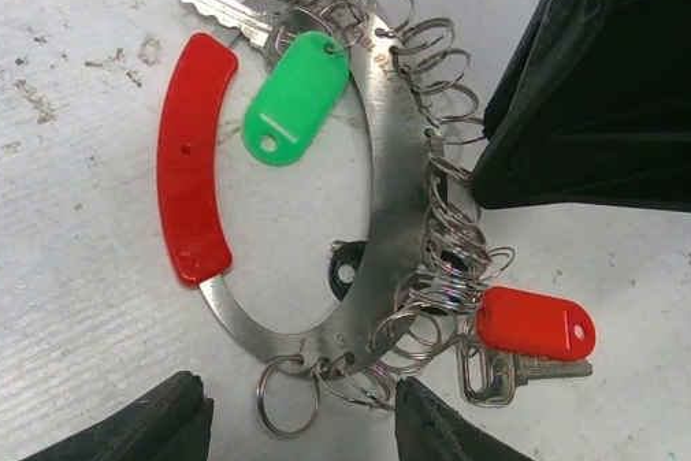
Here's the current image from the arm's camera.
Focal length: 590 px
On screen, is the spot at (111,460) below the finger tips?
Yes.
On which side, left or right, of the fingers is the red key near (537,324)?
Right!
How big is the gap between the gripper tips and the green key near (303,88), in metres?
Looks like 0.098 metres.
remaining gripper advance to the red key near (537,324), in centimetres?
Close to 4.4 centimetres.
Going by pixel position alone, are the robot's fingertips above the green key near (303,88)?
No.
